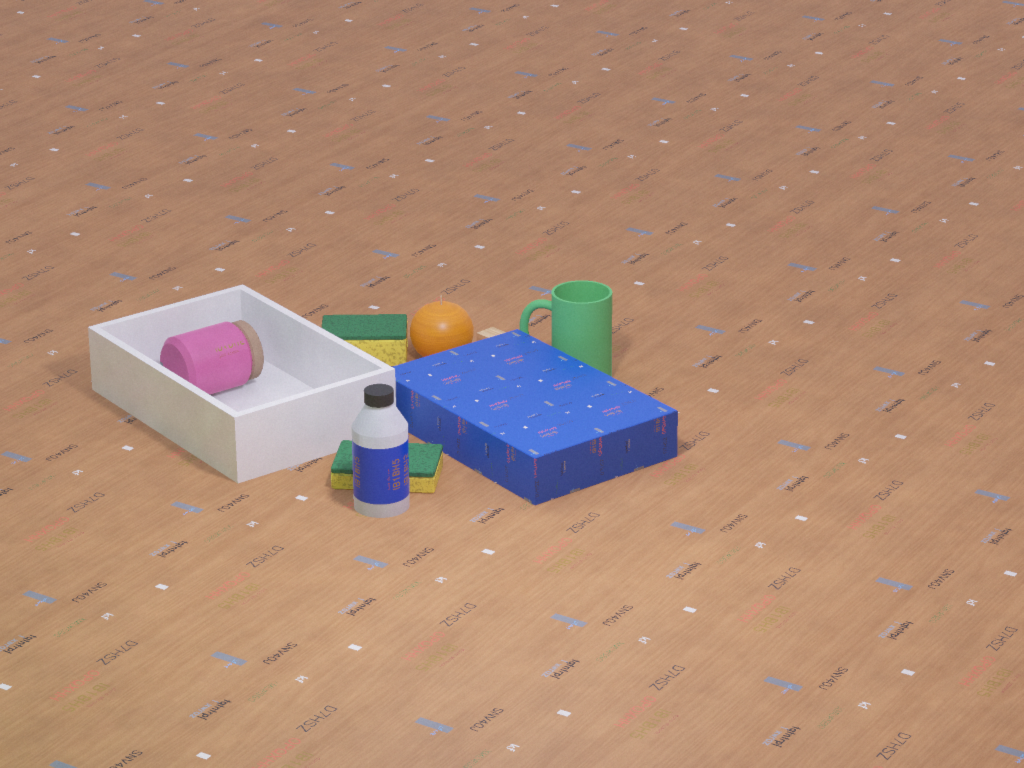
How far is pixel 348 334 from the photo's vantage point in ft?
11.059

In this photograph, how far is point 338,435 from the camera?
3.176 m

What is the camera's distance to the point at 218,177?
3953 millimetres

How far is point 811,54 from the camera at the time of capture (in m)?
4.412

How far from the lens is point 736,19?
4572 mm

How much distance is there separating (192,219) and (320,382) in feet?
1.895

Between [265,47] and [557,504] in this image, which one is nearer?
[557,504]

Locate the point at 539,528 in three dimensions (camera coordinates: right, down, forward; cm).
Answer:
(2.7, 14.4, 301.6)

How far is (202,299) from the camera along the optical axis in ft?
11.070

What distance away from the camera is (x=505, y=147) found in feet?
13.293

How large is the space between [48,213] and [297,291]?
0.427 m

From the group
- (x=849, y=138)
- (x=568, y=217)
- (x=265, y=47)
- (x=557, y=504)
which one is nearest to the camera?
(x=557, y=504)

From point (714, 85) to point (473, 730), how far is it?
1.812 m

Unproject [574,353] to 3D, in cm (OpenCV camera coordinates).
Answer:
(6.8, -3.3, 330.7)

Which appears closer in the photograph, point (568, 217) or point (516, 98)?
point (568, 217)

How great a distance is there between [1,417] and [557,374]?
0.604m

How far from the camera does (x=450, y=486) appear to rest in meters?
3.105
